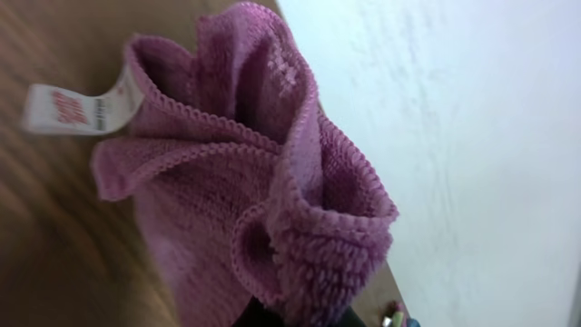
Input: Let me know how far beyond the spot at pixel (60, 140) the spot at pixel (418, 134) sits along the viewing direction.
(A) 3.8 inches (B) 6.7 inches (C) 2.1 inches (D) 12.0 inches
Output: (D) 12.0 inches
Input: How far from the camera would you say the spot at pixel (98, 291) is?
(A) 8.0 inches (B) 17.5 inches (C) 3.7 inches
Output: (A) 8.0 inches
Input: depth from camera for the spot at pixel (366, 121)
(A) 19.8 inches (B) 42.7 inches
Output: (A) 19.8 inches
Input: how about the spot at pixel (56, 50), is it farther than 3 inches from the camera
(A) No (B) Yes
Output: (B) Yes
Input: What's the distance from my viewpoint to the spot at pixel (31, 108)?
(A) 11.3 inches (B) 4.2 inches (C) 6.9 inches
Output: (C) 6.9 inches
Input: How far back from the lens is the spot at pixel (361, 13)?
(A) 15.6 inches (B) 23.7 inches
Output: (A) 15.6 inches
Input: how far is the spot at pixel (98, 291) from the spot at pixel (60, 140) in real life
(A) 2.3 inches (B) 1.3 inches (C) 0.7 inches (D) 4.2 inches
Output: (D) 4.2 inches
